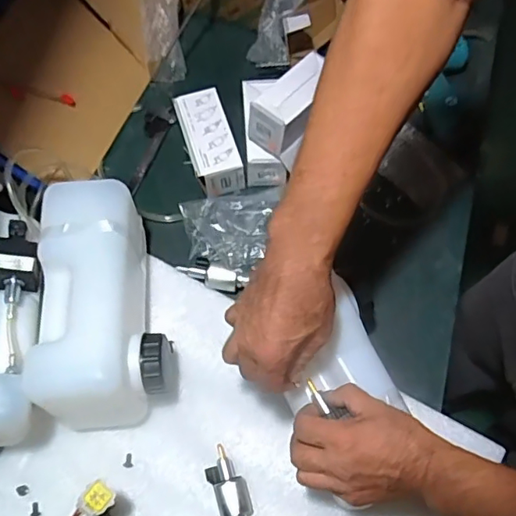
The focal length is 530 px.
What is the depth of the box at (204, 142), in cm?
72.1
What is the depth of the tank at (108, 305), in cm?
60.0
